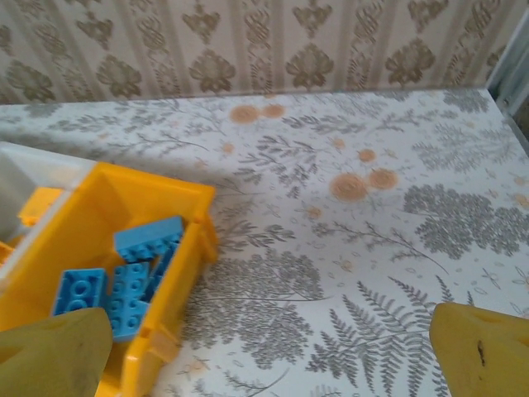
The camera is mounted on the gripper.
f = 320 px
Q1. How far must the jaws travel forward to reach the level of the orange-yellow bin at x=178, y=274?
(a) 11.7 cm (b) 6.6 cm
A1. a

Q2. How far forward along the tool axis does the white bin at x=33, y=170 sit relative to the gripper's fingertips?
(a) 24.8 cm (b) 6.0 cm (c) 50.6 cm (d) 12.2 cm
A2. a

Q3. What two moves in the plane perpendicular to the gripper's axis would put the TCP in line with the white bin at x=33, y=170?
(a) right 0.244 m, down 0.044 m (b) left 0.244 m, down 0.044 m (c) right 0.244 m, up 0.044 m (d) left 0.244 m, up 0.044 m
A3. b

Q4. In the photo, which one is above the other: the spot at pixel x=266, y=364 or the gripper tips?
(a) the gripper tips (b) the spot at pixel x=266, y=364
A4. a

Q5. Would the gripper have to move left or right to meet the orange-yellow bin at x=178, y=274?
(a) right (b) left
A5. b

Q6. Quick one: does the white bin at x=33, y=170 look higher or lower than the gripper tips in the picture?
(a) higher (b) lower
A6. a

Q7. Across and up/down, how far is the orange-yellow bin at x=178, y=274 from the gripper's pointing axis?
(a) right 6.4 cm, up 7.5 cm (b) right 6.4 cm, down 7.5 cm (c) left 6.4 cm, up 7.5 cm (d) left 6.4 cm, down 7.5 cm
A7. d

